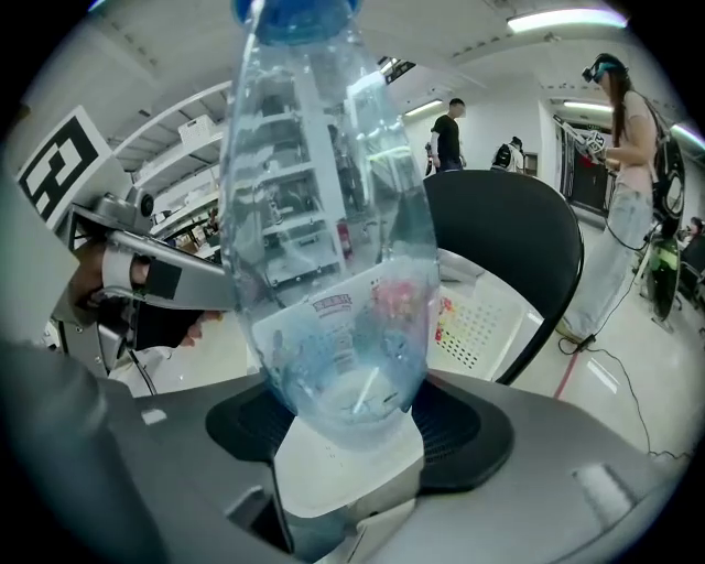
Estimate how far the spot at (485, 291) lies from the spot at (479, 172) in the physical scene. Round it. 23 centimetres
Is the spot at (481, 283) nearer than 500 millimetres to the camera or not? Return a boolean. true
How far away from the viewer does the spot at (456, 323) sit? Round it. 29 centimetres
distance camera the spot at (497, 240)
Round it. 22 centimetres
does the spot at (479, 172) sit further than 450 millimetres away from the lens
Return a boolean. false
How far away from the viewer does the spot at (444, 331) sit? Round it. 32 centimetres
